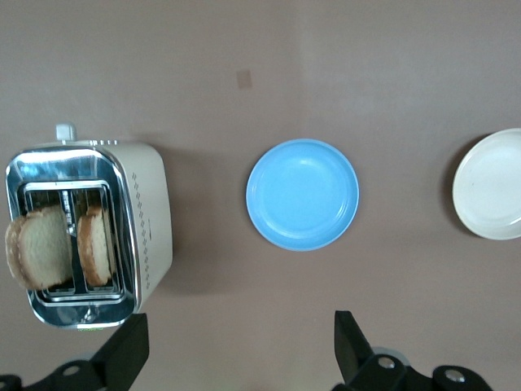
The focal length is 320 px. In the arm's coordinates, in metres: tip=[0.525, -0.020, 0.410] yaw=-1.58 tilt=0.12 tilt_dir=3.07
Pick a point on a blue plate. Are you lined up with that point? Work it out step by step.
Blue plate: pixel (303, 183)
Going straight down, the gripper lands at: (258, 187)
Offset right in the image ≈ 0.080 m
Offset up in the image ≈ 0.003 m
Image right, in the arm's axes = (cos(yaw), sin(yaw)) = (cos(-1.58), sin(-1.58)) = (-0.009, -1.000)
Image up, in the arm's axes = (-sin(yaw), cos(yaw)) = (1.000, -0.009)
Move = offset right · image right + offset up · image up = 0.080 · (-0.009, -1.000) + 0.003 · (1.000, -0.009) = (0.002, -0.080) m
Target = tip + move = (0.525, -0.020) + (0.002, -0.080) = (0.527, -0.100) m
Distance to move = √(0.002² + (-0.080)²) = 0.080 m
Lined up (within 0.02 m)? 0.080 ≥ 0.02, so no
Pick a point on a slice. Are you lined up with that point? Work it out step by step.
Slice: pixel (38, 248)
Going straight down, the gripper lands at: (258, 187)
Offset right in the image ≈ -0.265 m
Offset up in the image ≈ -0.035 m
Image right, in the arm's axes = (cos(yaw), sin(yaw)) = (cos(-1.58), sin(-1.58)) = (-0.009, -1.000)
Image up, in the arm's axes = (-sin(yaw), cos(yaw)) = (1.000, -0.009)
Move = offset right · image right + offset up · image up = -0.265 · (-0.009, -1.000) + (-0.035) · (1.000, -0.009) = (-0.033, 0.265) m
Target = tip + move = (0.525, -0.020) + (-0.033, 0.265) = (0.492, 0.245) m
Distance to move = √((-0.033)² + 0.265²) = 0.267 m
Lined up (within 0.02 m)? 0.267 ≥ 0.02, so no
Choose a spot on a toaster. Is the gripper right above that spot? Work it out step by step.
Toaster: pixel (73, 174)
Going straight down, the gripper lands at: (258, 187)
Offset right in the image ≈ -0.222 m
Offset up in the image ≈ 0.050 m
Image right, in the arm's axes = (cos(yaw), sin(yaw)) = (cos(-1.58), sin(-1.58)) = (-0.009, -1.000)
Image up, in the arm's axes = (-sin(yaw), cos(yaw)) = (1.000, -0.009)
Move = offset right · image right + offset up · image up = -0.222 · (-0.009, -1.000) + 0.050 · (1.000, -0.009) = (0.052, 0.222) m
Target = tip + move = (0.525, -0.020) + (0.052, 0.222) = (0.577, 0.202) m
Distance to move = √(0.052² + 0.222²) = 0.228 m
Lined up (within 0.02 m)? 0.228 ≥ 0.02, so no
